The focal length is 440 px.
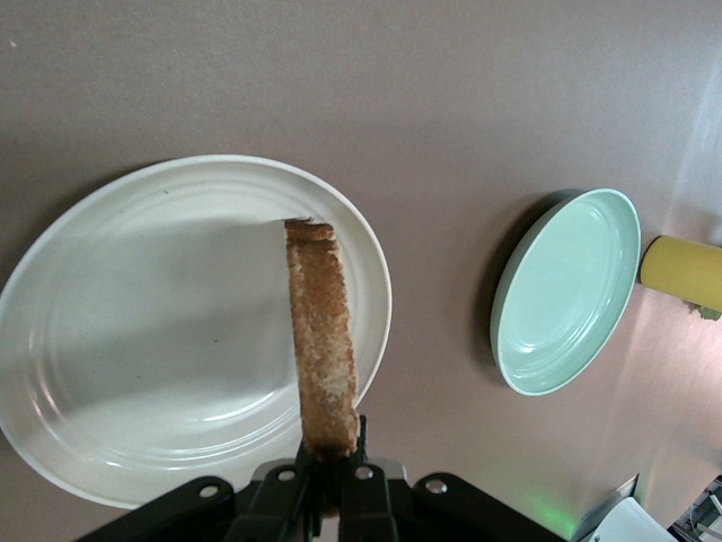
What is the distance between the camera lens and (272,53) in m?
0.218

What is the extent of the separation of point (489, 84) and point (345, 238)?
0.150 m

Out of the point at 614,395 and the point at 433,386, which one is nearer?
the point at 433,386

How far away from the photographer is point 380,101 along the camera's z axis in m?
0.259

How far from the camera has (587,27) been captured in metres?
0.330

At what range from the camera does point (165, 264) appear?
0.217 m

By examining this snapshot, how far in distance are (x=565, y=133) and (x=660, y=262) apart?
0.760ft

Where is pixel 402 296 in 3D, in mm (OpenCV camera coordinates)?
(27, 15, 318)

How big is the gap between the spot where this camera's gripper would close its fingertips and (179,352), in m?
0.114

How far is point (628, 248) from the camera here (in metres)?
0.429

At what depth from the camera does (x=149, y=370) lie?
224mm

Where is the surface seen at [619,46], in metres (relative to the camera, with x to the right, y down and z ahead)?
(0.210, -0.189, 0.356)

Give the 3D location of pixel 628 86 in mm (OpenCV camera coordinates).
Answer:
(232, -166, 380)

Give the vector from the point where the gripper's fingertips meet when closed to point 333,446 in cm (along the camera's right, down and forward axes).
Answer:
(0.1, -1.4, -4.1)

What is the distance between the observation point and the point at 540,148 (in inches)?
13.63

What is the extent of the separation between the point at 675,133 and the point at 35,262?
1.795ft

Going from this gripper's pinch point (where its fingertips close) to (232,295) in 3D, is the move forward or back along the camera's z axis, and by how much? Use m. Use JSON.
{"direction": "forward", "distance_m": 0.077}

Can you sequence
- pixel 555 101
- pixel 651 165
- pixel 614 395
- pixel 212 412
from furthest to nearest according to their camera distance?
pixel 614 395
pixel 651 165
pixel 555 101
pixel 212 412

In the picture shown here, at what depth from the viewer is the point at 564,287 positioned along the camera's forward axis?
0.422m

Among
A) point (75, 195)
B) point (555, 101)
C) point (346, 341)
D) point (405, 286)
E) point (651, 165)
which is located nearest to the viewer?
point (346, 341)

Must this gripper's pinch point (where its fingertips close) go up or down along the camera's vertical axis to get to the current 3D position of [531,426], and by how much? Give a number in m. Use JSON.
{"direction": "down", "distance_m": 0.106}

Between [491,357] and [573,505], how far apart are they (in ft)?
1.295

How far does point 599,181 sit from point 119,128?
390 mm

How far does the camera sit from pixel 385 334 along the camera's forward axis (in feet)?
0.931

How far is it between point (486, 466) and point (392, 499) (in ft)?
1.314

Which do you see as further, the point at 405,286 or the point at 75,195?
the point at 405,286

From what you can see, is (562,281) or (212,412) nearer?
(212,412)
